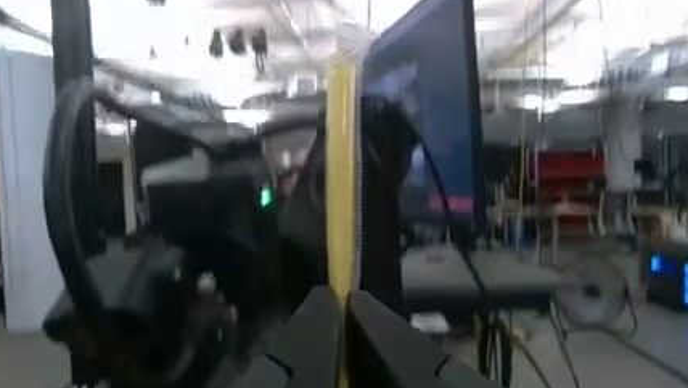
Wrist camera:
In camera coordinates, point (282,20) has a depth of 4.540 m.
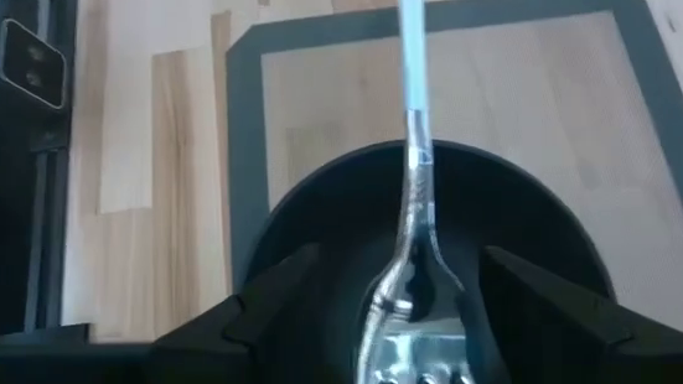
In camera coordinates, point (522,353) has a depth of 0.081 m.
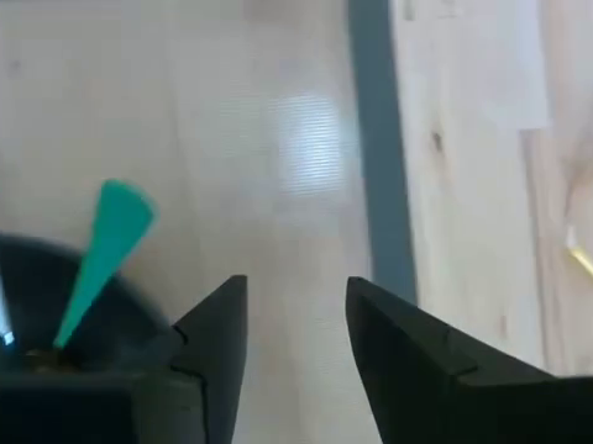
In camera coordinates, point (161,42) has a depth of 0.205 m.
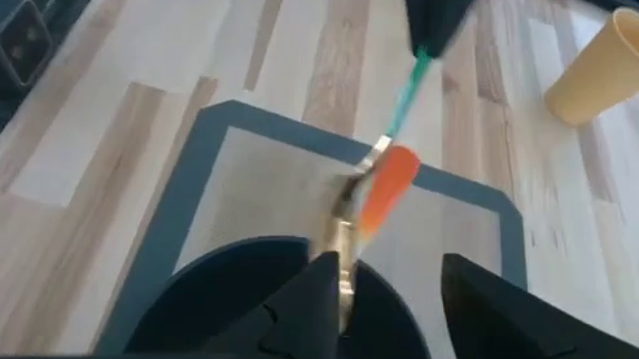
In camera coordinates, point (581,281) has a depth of 0.355 m.
